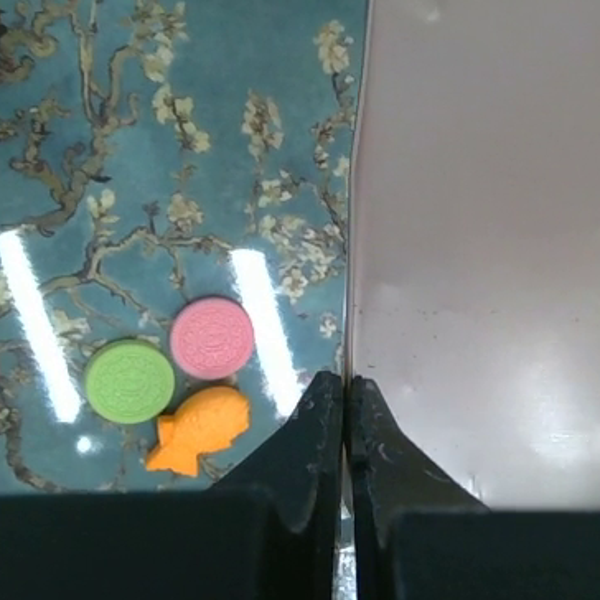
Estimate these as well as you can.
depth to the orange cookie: 33.7 centimetres.
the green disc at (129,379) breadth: 4.3 centimetres.
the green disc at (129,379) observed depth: 32.8 centimetres.
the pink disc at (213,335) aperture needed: 4.3 centimetres.
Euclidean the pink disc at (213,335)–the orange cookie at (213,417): 4.3 centimetres.
